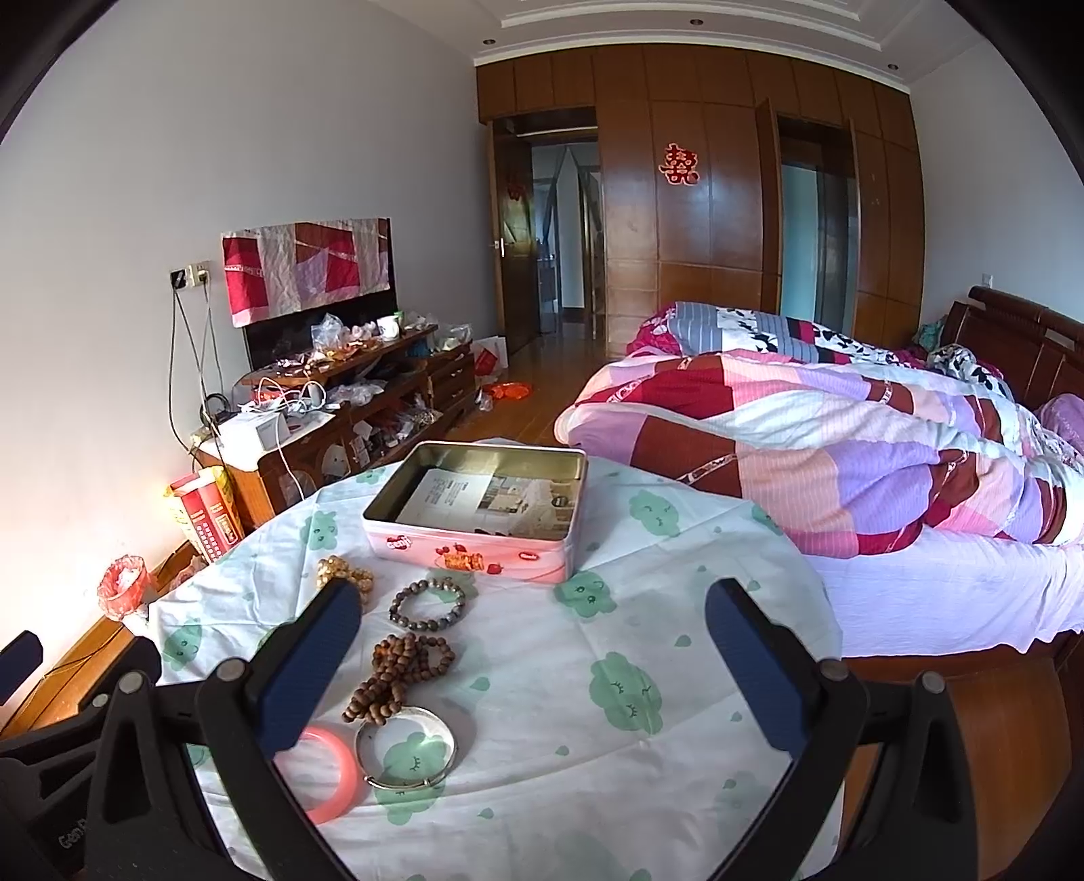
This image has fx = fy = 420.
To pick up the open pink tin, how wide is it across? about 20.6 cm
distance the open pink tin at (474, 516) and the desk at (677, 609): about 22.7 cm
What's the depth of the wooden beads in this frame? about 25.1 cm
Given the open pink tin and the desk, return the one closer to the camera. the desk
